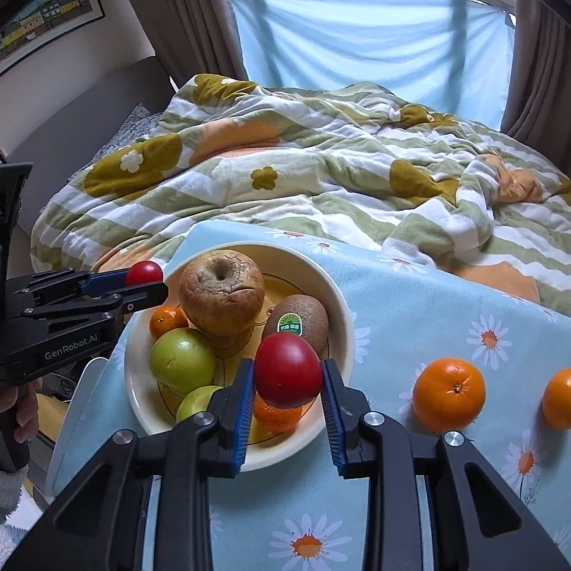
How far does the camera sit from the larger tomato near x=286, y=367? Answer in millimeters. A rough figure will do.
104 mm
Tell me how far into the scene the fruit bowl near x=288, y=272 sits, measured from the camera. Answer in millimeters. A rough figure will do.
247 mm
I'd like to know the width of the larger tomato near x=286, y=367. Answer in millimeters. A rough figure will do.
28 mm
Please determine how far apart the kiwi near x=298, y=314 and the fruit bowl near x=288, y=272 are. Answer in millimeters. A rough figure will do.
60 mm
